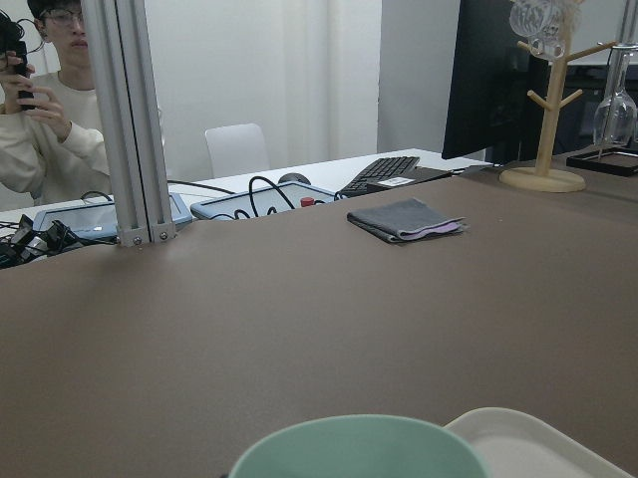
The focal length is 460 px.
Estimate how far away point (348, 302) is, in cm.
45.0
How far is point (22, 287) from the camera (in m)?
0.489
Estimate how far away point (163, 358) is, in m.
0.368
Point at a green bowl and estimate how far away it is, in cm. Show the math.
Position in the image: (351, 445)
Edges: (251, 446), (470, 446)
Size in pixels = 470 − 251 = 219 px
Actual size ≈ 8.9 cm
Distance = focal length × actual size ÷ size in pixels = 460 × 8.9 ÷ 219 = 18.7 cm
